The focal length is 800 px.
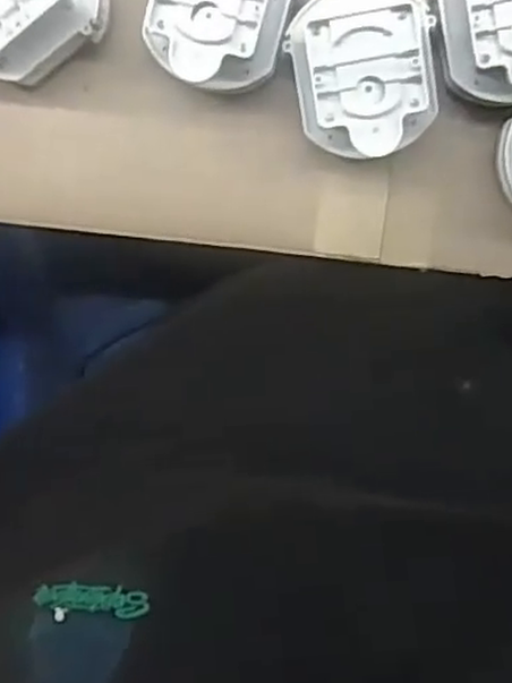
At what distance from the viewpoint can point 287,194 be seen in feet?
1.214

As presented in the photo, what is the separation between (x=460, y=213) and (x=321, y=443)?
0.139m

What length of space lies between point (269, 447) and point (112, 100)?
7.22 inches

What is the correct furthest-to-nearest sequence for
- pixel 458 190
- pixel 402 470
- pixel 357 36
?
pixel 458 190 > pixel 357 36 > pixel 402 470

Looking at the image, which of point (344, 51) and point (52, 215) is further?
point (52, 215)

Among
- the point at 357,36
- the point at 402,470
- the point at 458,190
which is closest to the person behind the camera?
the point at 402,470

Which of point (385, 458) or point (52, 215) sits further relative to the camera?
point (52, 215)

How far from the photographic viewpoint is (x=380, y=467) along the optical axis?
0.279m

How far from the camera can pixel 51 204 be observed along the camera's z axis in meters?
0.380

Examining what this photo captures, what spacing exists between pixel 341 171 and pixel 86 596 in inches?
8.92

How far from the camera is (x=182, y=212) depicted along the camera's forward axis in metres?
0.376

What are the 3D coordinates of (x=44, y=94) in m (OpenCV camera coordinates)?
(-0.096, -0.113, 0.366)

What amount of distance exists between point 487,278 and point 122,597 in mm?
230

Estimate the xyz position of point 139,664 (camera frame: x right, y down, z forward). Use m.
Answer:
(-0.028, 0.079, 0.198)

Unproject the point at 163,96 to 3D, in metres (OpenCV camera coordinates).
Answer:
(-0.042, -0.112, 0.365)

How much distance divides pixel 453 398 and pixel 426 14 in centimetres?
15.7

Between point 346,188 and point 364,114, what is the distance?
5.7 centimetres

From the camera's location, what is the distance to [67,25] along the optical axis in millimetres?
336

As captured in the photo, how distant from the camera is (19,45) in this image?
1.108 ft

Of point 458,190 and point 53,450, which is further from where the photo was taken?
point 458,190

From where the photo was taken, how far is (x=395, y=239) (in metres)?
0.367

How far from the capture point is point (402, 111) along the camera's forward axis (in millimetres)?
310

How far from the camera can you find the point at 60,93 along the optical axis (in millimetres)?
366
